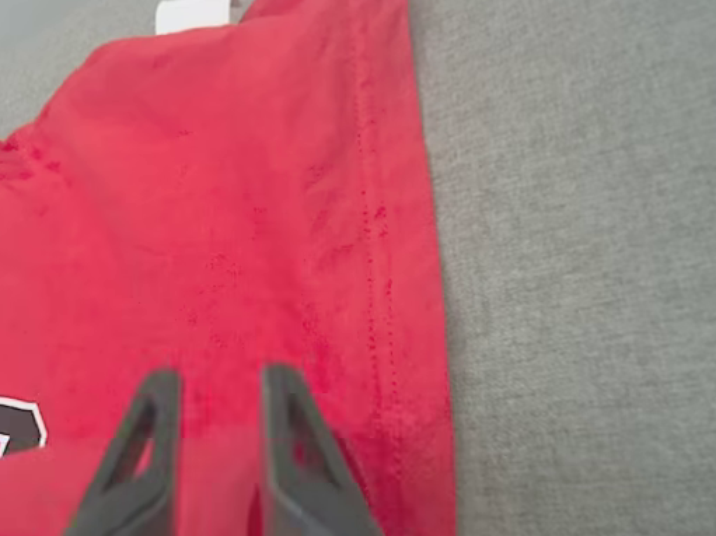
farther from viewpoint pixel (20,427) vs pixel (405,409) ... Pixel (20,427)
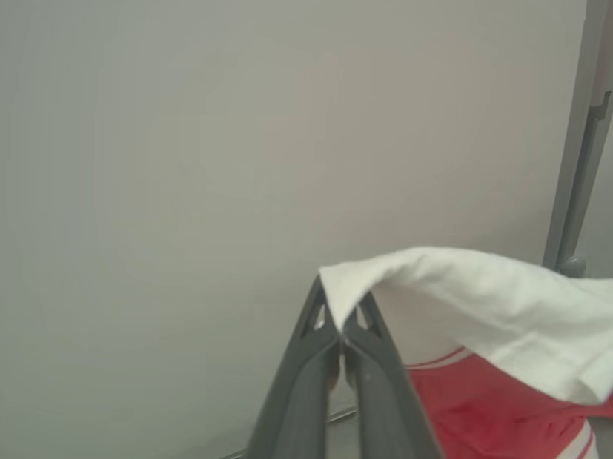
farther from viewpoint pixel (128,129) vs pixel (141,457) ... Pixel (141,457)
